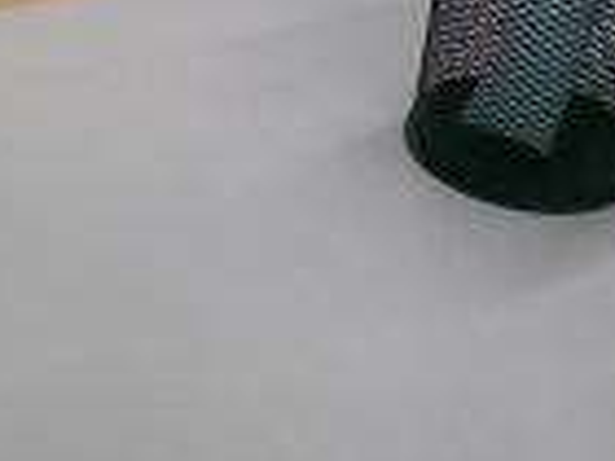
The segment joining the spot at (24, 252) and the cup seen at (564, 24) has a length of 166 millimeters.
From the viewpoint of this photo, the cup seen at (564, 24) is 270 millimeters away.
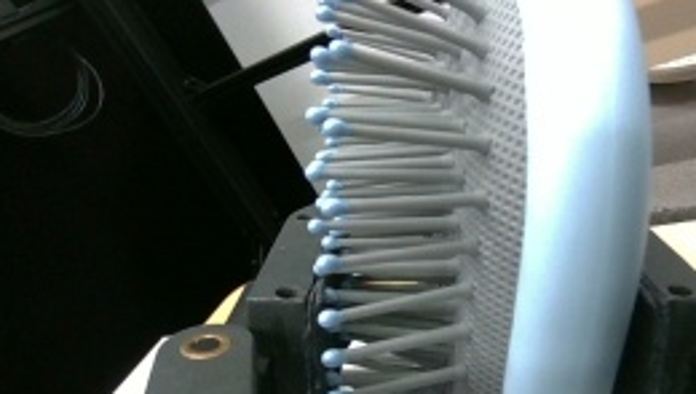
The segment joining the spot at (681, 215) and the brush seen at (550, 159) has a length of 1394 millimeters.
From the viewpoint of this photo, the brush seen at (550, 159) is 64 millimeters away.
